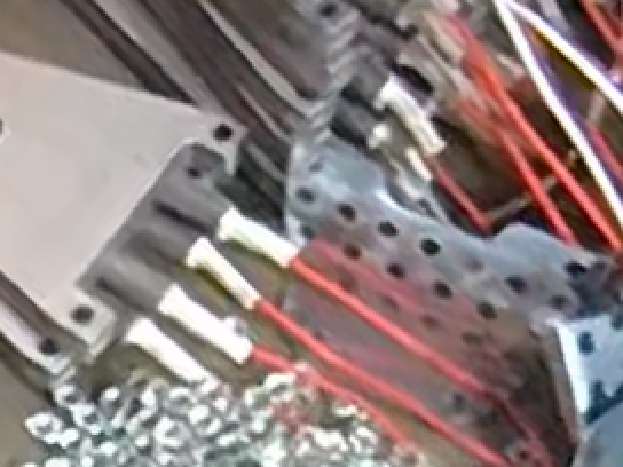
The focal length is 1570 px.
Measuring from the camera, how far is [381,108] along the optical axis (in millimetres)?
363

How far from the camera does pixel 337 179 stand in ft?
1.13

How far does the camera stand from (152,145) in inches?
14.05

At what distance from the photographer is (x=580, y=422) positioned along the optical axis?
0.33m

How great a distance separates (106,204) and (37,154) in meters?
0.02

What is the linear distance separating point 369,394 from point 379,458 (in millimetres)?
20

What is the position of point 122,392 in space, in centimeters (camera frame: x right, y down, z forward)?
(-4.1, 3.5, 34.2)

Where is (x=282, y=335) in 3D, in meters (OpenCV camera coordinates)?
(-0.007, 0.023, 0.360)

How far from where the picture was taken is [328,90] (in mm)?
348

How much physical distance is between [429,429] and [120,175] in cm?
8.8

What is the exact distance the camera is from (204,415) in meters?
0.34

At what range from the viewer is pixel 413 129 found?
360 mm

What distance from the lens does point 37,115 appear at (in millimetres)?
359

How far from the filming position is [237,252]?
0.36 m

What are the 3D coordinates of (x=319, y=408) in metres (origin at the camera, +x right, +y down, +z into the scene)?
(0.002, 0.038, 0.342)
